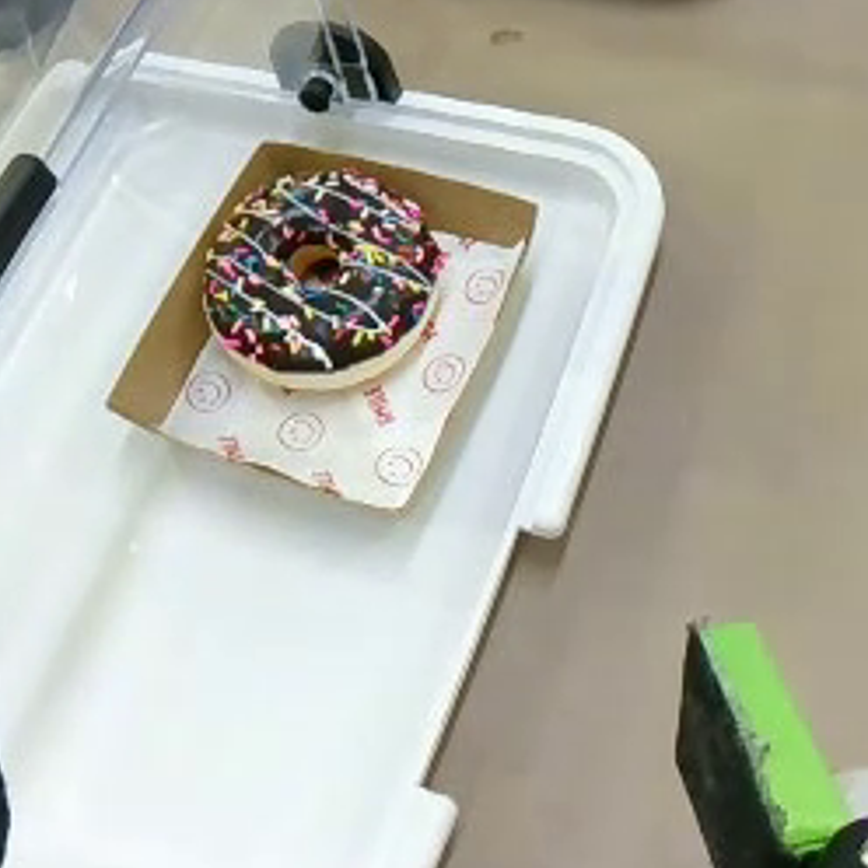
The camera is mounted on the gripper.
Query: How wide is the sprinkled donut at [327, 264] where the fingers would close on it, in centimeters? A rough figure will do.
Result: About 9 cm.
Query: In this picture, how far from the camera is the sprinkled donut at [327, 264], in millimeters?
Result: About 497 mm.
